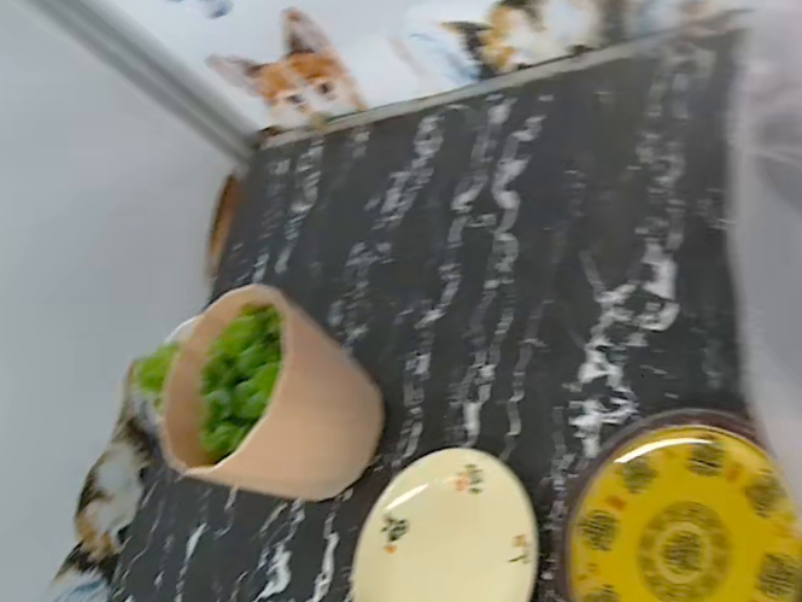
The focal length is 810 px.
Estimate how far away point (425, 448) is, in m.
0.604
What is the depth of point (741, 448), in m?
0.454
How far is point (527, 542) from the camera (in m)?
0.514
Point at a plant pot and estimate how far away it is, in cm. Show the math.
Pixel: (305, 453)
Endpoints: (170, 367), (383, 420)
Size in pixels = √((383 - 170)² + (420 - 367)²) = 219 px
Physical size ≈ 16.5 cm
Depth = focal length × physical size / size in pixels = 810 × 16.5 / 219 = 61.0 cm
